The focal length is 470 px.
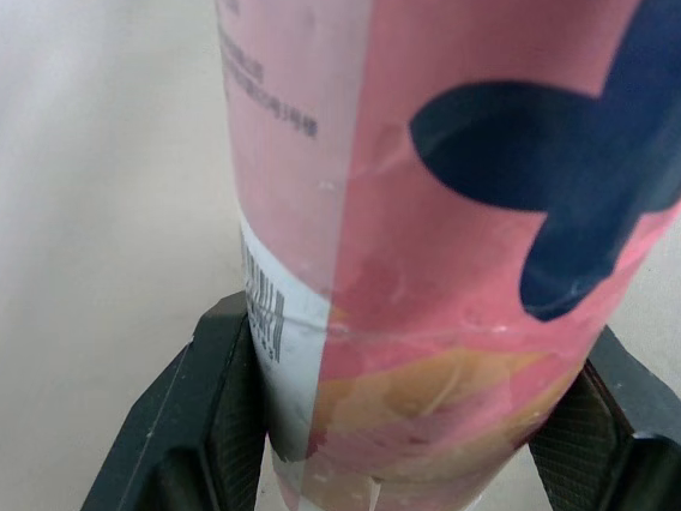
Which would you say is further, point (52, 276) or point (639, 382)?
point (52, 276)

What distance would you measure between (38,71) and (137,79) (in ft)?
0.100

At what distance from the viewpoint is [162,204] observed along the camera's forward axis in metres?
0.131

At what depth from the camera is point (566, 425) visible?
0.223ft

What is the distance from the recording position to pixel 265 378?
0.227 feet

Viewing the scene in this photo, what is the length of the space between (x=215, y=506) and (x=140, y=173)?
0.100m

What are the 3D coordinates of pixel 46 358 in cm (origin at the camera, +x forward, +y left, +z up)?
(11.8, 7.3, -2.5)

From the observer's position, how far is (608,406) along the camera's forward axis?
0.198ft

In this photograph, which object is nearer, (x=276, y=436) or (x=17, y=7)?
(x=276, y=436)

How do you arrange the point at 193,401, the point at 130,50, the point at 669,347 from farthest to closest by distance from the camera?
the point at 130,50 → the point at 669,347 → the point at 193,401

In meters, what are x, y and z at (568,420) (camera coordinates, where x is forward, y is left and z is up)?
(0.067, -0.033, -0.024)

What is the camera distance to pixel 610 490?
0.196ft

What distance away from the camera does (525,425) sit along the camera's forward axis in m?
0.064

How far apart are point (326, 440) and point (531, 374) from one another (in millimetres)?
28

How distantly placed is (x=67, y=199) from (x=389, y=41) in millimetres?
121

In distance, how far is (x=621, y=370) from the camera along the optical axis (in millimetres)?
64

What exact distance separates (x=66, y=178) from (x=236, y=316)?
0.300ft

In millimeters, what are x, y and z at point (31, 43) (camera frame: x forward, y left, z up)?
(149, 96, 66)

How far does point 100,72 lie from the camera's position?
0.476ft

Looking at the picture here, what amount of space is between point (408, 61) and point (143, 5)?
14.5 cm

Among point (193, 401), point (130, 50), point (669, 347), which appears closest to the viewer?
point (193, 401)

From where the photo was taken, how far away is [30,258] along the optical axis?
0.416 feet
